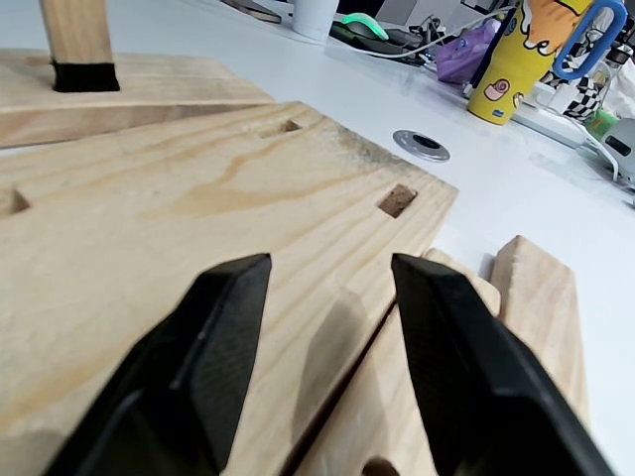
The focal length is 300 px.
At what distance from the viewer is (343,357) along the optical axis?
8.6 centimetres

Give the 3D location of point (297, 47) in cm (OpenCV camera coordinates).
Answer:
(-3.7, -31.3, 46.0)

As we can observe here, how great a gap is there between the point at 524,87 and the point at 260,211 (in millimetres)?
494

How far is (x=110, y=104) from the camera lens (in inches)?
5.72

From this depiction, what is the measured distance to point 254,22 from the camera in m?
0.500

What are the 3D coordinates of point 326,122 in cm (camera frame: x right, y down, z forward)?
(0.4, -8.9, 20.5)

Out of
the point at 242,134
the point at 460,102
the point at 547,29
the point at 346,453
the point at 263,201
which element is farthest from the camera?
the point at 460,102

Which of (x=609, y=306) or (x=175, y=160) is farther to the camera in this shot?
(x=609, y=306)

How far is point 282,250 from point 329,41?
62.8cm

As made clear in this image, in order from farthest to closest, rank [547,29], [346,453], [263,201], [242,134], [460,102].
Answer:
[460,102]
[547,29]
[242,134]
[263,201]
[346,453]

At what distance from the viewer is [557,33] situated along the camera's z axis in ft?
1.245

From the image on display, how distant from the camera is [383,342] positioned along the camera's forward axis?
0.315 feet

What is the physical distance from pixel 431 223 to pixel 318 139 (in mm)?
84

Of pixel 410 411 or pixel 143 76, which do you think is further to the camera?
pixel 143 76

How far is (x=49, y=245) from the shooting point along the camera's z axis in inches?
3.29

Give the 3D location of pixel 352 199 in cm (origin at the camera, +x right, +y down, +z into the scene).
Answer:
(1.5, -2.6, 14.6)

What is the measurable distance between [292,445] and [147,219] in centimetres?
8.2

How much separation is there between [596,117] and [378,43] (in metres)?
0.440

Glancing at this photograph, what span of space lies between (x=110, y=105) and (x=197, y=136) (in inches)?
1.75

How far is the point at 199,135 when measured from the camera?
0.147 metres

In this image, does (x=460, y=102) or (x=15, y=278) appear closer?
(x=15, y=278)

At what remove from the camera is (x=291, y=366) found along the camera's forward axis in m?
0.079

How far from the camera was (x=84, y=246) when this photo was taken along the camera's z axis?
87mm
